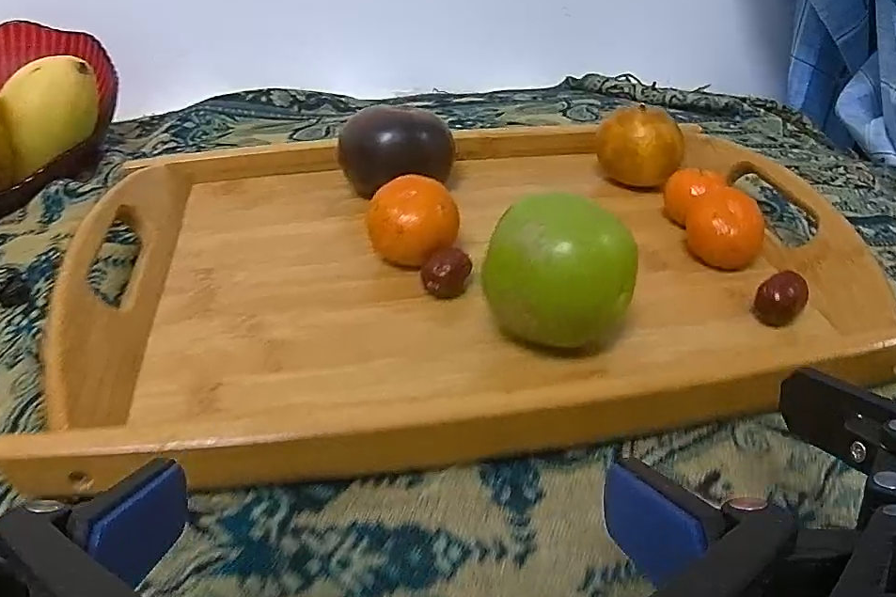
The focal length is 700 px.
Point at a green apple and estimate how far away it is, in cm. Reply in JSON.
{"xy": [562, 259], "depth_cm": 23.9}
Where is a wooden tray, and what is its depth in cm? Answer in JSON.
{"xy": [259, 349], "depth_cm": 27.7}
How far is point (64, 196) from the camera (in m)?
0.416
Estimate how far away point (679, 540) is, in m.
0.104
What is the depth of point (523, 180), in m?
0.411
